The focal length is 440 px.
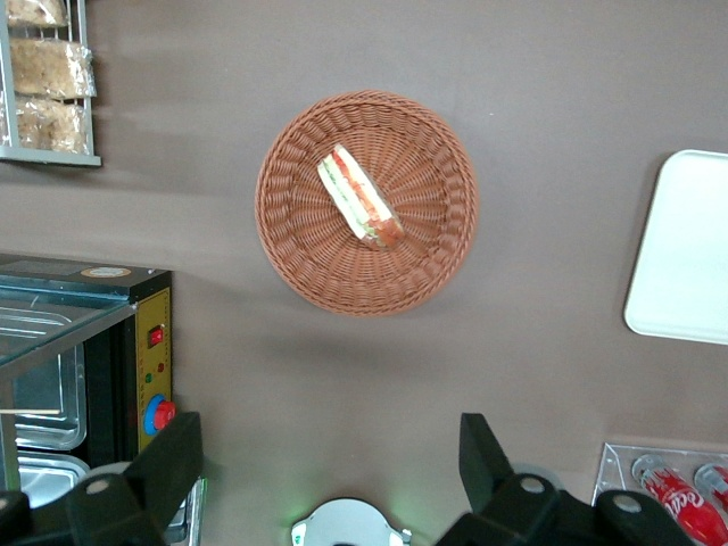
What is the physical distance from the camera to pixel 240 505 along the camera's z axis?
0.74 m

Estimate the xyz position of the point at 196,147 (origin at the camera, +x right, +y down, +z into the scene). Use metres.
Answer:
(-0.241, -0.186, 0.621)

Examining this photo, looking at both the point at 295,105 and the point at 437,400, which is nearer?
the point at 295,105

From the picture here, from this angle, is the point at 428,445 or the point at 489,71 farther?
the point at 428,445

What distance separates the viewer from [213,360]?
2.257 feet

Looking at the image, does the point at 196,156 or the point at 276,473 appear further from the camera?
the point at 276,473

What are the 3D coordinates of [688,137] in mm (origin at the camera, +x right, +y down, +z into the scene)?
(438, -193, 598)

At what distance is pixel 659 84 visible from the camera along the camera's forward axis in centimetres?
58.5

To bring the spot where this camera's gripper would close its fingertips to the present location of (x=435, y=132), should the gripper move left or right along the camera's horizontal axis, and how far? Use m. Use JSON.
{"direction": "right", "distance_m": 0.098}

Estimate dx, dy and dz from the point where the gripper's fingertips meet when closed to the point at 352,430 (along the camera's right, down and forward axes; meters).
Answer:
(-0.012, 0.191, 0.543)

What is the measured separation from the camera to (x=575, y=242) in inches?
24.91

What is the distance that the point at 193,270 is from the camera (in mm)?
659

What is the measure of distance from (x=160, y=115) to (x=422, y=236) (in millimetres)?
403

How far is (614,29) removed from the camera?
57.3 cm

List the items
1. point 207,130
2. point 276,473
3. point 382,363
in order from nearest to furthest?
1. point 207,130
2. point 382,363
3. point 276,473

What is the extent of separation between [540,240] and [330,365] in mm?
364

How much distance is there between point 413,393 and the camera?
0.69m

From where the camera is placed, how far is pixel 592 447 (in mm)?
698

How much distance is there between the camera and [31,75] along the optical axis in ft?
1.82

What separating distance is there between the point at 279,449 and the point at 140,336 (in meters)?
0.29

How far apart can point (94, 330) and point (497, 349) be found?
0.53 m

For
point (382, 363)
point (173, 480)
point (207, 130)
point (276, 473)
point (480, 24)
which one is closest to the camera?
point (173, 480)

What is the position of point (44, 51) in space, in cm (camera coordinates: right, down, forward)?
(-40.3, -28.4, 55.0)

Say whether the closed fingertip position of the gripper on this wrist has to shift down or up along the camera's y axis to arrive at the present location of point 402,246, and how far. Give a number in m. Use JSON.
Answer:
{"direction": "up", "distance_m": 0.099}

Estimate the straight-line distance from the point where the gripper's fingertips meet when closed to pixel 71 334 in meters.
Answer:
0.40

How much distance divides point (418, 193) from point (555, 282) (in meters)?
0.24

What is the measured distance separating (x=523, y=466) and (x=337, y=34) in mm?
701
